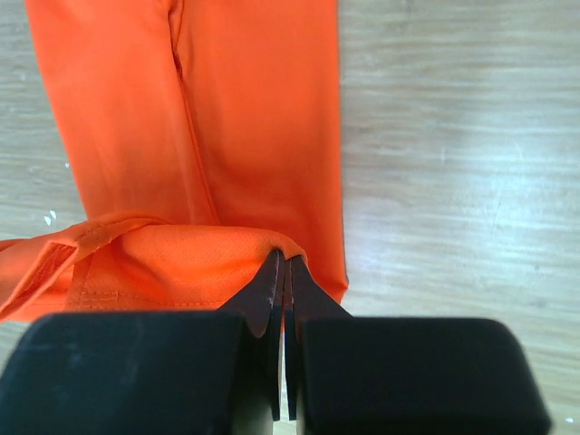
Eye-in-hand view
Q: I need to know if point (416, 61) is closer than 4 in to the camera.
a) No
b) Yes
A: a
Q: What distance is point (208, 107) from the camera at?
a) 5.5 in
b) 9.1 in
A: b
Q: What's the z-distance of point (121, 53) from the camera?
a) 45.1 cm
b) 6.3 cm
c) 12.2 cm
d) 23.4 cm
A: d
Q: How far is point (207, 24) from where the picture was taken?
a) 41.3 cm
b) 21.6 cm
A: b
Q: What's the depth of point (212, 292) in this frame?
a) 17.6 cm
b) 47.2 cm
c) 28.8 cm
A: a
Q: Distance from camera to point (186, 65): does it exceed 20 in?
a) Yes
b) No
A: b
